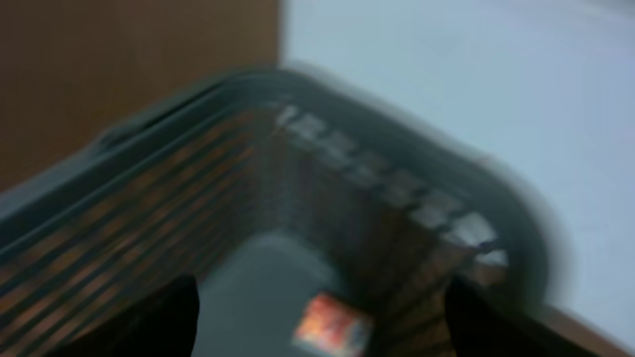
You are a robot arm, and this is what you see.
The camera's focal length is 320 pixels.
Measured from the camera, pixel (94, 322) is 28.6 cm away.
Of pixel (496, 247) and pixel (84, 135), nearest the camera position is pixel (496, 247).
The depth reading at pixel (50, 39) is 27.3 cm.
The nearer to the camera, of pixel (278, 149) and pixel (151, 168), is pixel (151, 168).
